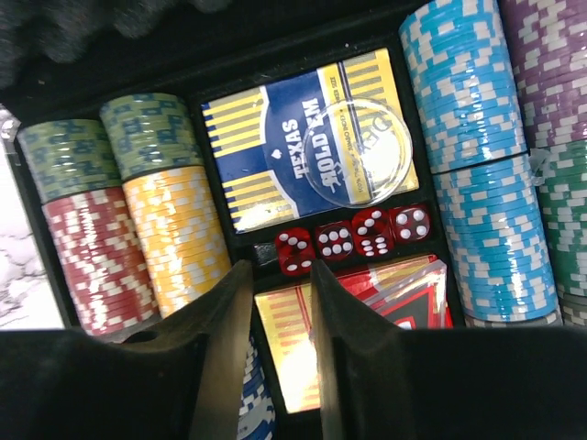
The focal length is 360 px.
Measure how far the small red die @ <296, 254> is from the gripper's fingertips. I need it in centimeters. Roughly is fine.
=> 3cm
